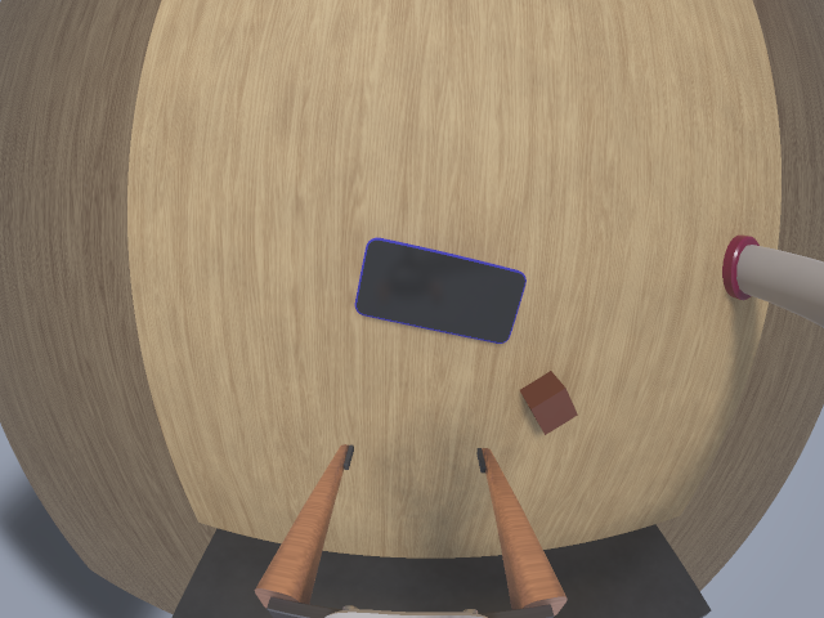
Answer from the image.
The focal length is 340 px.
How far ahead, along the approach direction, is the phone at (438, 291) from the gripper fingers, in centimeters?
16.2 cm.
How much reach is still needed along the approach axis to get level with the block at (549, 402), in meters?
0.133 m.
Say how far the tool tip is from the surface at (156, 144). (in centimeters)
40.7 cm.
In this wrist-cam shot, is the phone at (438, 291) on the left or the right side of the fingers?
Right.
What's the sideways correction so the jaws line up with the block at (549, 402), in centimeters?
Right by 13.3 cm.
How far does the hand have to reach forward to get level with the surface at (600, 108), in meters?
0.173 m.
